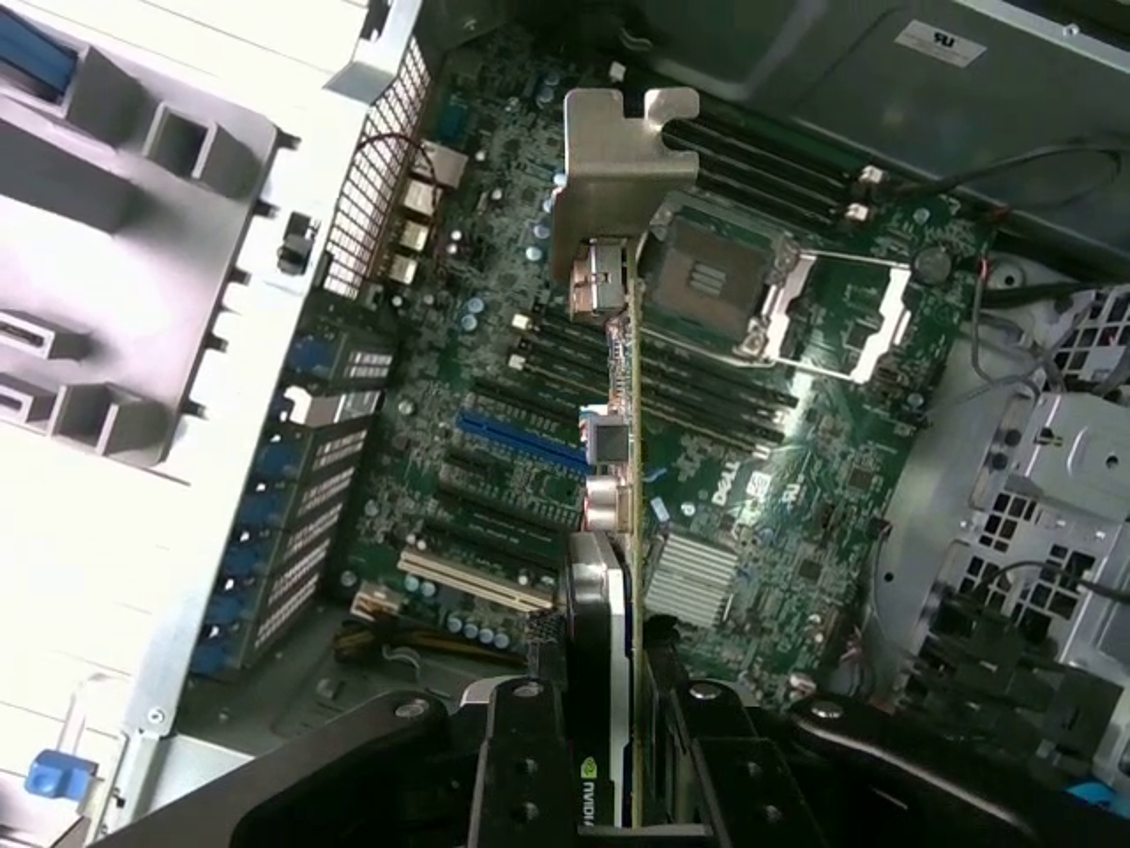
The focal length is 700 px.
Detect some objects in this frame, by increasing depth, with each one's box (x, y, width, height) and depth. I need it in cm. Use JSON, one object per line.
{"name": "gray plastic panel", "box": [0, 53, 279, 412], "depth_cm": 38.2}
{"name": "silver heatsink", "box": [644, 534, 94, 95], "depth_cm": 38.6}
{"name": "green motherboard", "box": [332, 32, 660, 673], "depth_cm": 38.7}

